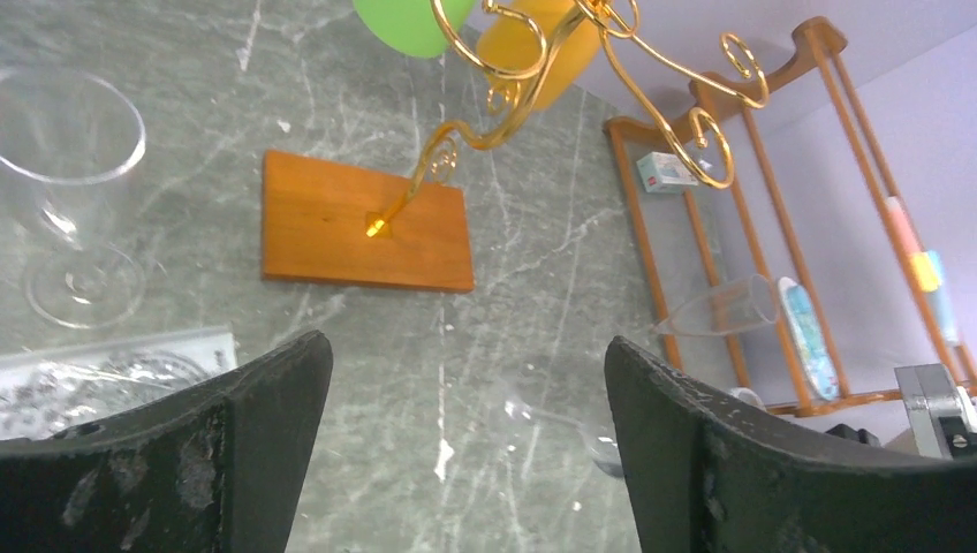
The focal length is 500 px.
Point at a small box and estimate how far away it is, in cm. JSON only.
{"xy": [666, 177], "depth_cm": 78.6}
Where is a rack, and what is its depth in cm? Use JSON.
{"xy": [819, 40], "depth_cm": 66.2}
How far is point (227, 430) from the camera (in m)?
0.089
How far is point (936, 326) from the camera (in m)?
0.538
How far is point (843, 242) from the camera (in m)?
0.807
